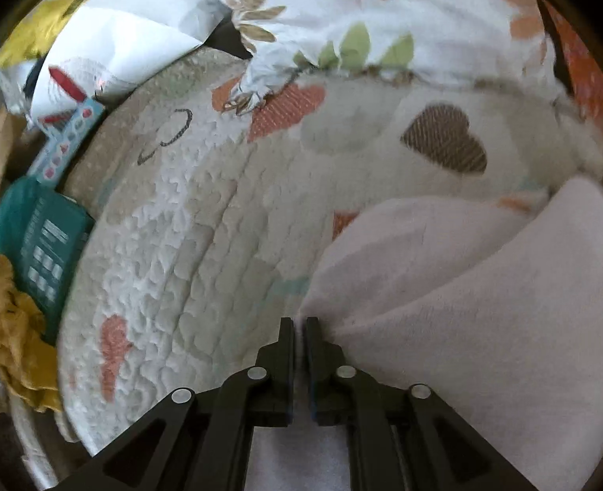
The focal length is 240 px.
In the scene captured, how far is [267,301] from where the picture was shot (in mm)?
155

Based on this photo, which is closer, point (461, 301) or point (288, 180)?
point (461, 301)

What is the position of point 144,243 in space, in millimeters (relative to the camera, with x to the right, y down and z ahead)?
(-164, -4, 215)

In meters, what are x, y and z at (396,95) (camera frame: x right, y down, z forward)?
(0.090, -0.143, 0.186)

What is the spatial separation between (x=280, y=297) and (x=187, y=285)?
8.1 cm

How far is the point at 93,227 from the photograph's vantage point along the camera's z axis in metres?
0.279

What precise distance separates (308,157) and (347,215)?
0.212 ft

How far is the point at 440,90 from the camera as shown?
171 millimetres

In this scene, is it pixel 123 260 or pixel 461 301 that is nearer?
pixel 461 301

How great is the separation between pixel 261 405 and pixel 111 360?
0.218 metres

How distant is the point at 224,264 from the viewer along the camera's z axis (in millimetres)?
177

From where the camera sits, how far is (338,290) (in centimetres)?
12.2

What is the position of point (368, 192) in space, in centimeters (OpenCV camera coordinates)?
(4.7, -3.7, 16.2)

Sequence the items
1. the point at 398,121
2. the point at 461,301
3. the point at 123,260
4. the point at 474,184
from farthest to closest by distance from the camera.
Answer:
1. the point at 123,260
2. the point at 398,121
3. the point at 474,184
4. the point at 461,301

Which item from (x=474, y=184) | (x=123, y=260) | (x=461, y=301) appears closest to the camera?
(x=461, y=301)

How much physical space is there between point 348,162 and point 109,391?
30.9cm

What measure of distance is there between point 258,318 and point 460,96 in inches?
10.36

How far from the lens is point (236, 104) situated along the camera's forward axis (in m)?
0.255

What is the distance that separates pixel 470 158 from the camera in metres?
0.142

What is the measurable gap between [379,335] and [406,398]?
42mm

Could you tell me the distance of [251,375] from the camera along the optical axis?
2.86 inches

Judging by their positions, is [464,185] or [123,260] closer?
[464,185]

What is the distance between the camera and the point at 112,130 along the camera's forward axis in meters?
0.329
